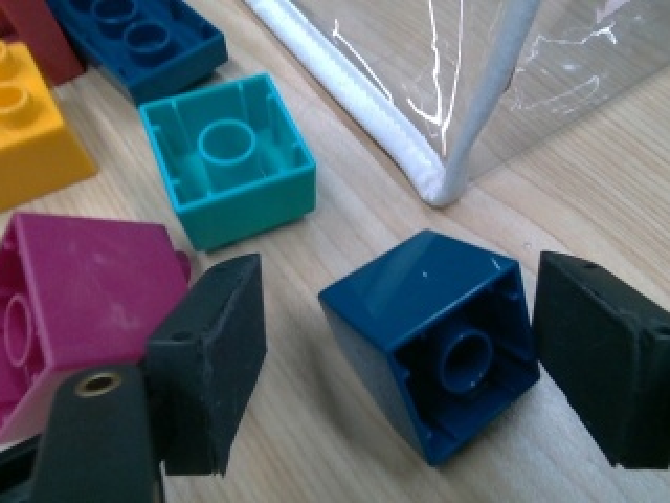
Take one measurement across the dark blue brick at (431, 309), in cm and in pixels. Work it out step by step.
True size ≈ 4.1 cm
Endpoints: (391, 249), (500, 413)
Size in pixels = √((500 − 391)² + (413 − 249)²) = 197 px
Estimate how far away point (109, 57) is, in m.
0.128
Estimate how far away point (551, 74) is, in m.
0.156
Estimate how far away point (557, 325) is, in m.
0.080
